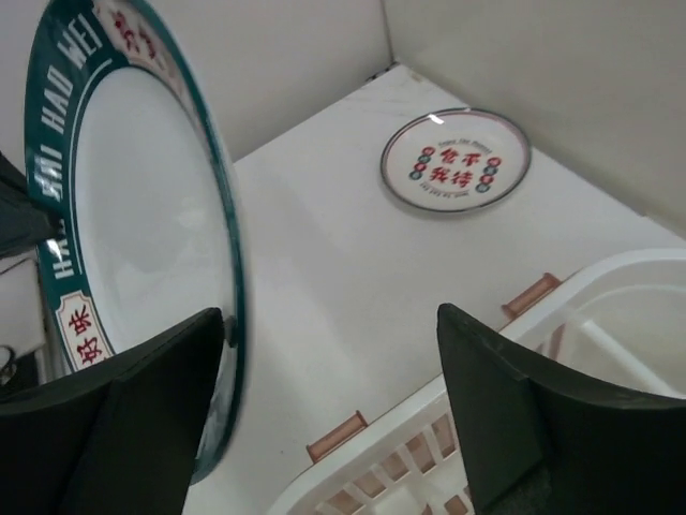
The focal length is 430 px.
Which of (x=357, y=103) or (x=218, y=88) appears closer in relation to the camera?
(x=218, y=88)

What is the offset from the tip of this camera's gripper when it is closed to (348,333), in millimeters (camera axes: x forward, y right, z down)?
(338, 9, 64)

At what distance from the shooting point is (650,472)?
0.050m

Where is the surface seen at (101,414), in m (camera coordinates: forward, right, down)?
(0.074, -0.043, 0.027)

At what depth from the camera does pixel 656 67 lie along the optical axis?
382 mm

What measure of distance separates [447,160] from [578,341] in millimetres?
333

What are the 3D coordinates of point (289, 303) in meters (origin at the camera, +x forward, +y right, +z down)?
(0.530, -0.069, 0.053)

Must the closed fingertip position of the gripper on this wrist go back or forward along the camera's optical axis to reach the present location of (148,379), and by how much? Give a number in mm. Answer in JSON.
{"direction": "back", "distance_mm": 58}

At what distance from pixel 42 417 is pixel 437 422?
0.276m

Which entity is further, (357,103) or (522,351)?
(357,103)

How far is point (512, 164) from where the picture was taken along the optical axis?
1.834 feet

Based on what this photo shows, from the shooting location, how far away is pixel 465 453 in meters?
0.115

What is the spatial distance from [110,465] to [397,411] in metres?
0.215

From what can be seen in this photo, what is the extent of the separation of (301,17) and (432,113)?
0.259 metres

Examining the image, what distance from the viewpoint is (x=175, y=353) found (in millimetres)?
106

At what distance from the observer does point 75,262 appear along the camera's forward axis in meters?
0.232

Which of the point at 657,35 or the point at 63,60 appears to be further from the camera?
the point at 657,35

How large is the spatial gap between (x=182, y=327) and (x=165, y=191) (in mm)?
82

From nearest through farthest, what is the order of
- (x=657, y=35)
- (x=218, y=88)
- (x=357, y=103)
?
(x=657, y=35) < (x=218, y=88) < (x=357, y=103)

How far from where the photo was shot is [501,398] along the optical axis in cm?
8.8

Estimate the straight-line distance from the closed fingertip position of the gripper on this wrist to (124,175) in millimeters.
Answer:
126

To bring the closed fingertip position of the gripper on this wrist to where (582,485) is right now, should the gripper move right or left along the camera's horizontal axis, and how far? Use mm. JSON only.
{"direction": "right", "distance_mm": 40}

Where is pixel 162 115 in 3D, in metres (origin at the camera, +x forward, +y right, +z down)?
(0.167, -0.073, -0.058)

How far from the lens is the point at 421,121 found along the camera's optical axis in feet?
2.092

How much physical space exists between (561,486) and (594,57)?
49.2 centimetres

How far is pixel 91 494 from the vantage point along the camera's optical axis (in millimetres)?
72

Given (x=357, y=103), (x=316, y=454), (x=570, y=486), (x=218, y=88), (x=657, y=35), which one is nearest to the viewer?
(x=570, y=486)
